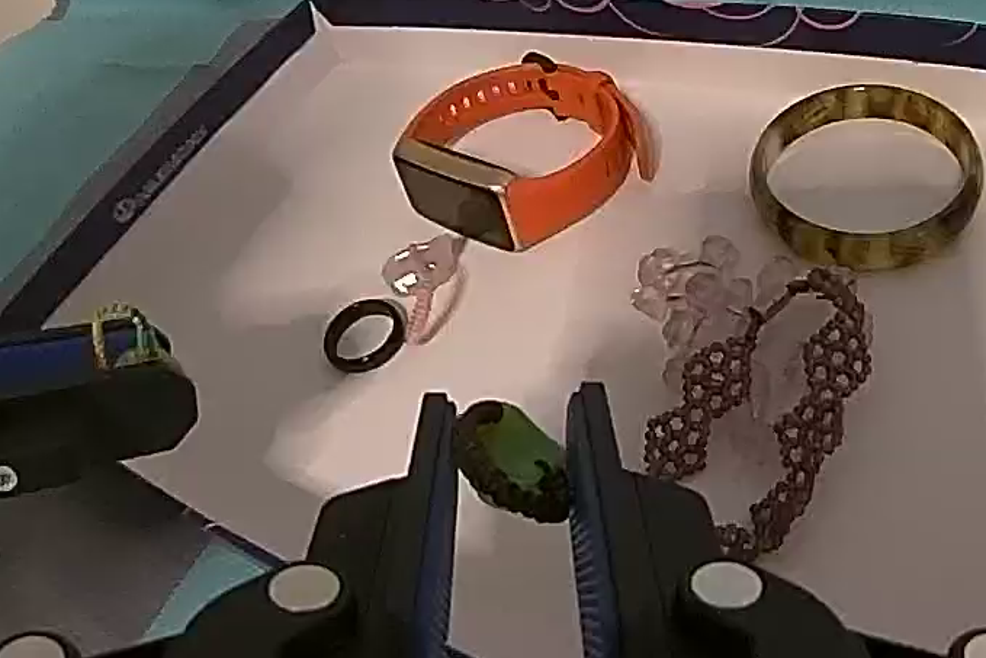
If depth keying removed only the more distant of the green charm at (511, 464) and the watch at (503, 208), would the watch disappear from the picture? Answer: yes
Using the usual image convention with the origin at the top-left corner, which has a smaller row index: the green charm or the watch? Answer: the watch
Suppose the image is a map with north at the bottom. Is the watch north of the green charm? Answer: no
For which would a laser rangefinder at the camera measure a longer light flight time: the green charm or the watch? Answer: the watch
